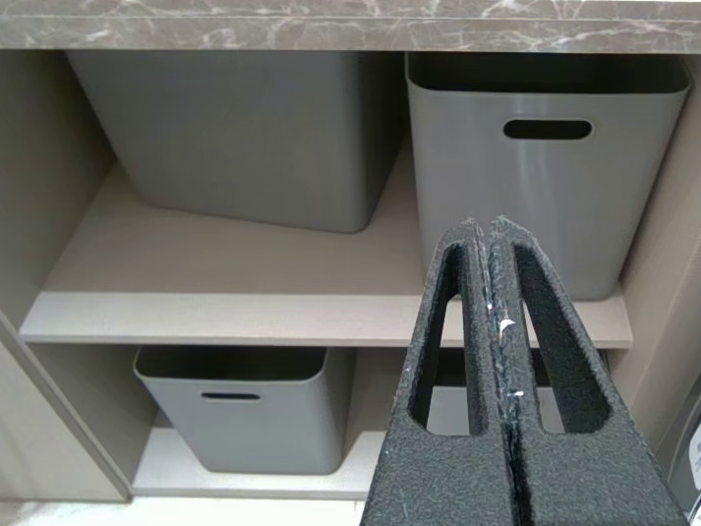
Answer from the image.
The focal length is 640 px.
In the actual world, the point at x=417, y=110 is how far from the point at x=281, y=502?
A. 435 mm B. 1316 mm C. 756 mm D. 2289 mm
C
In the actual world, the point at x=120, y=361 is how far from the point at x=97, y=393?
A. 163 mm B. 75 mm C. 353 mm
B
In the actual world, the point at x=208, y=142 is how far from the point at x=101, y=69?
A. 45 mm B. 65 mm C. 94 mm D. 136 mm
D
